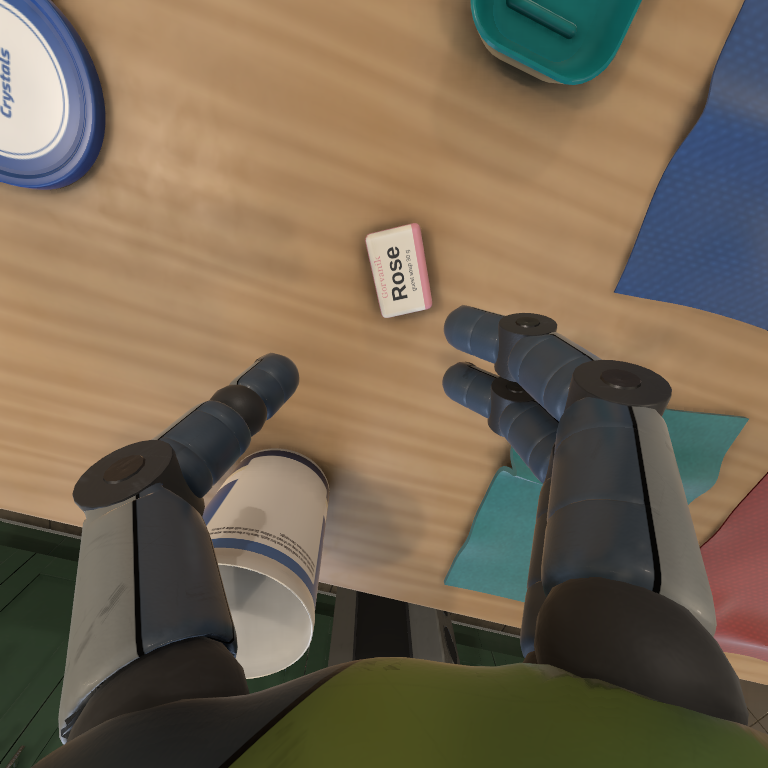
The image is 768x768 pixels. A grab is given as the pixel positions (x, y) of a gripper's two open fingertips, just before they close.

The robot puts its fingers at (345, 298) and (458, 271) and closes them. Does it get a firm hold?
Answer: Yes

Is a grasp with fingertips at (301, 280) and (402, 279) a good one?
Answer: No

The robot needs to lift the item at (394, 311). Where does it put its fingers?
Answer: [[358, 281], [439, 262]]

